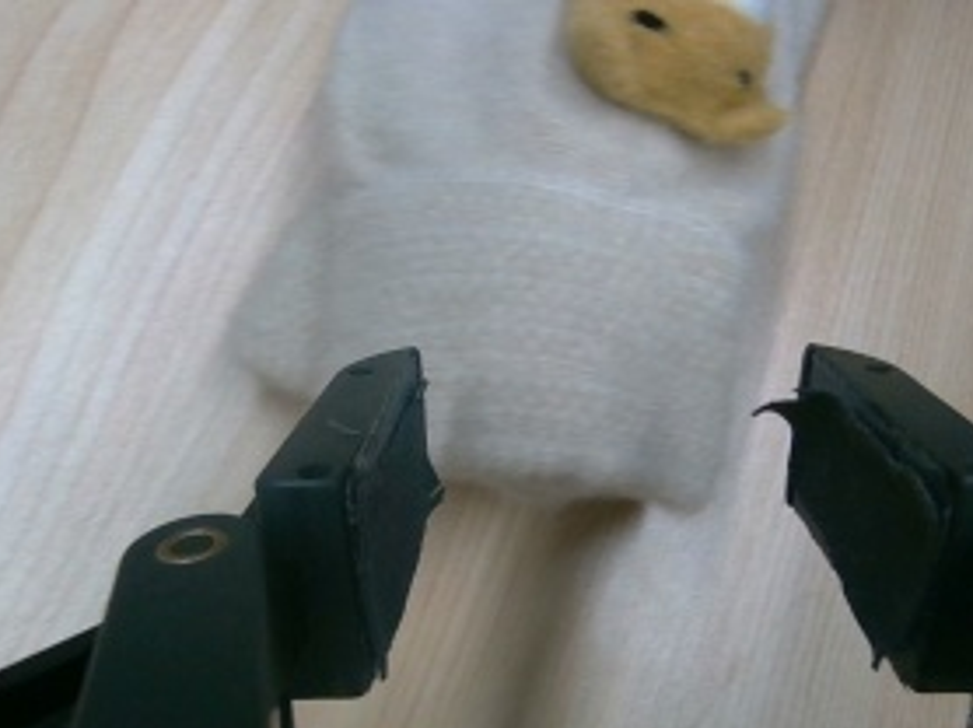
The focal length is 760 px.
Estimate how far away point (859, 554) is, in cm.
9.1
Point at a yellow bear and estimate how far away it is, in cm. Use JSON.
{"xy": [670, 57], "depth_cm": 17.0}
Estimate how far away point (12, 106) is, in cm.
15.9
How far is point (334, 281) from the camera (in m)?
0.148
